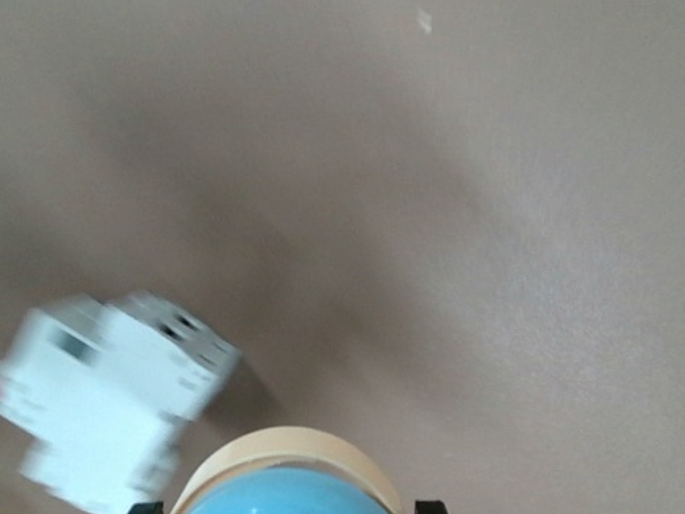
Q: Work out how far point (363, 114) is from the camera's viewpoint. (in cm)
A: 23.2
Q: i need the depth for point (310, 326)
(in cm)
A: 24.1
Q: How far does point (329, 78) lie from the point of view of this shot? (in cm)
A: 23.2
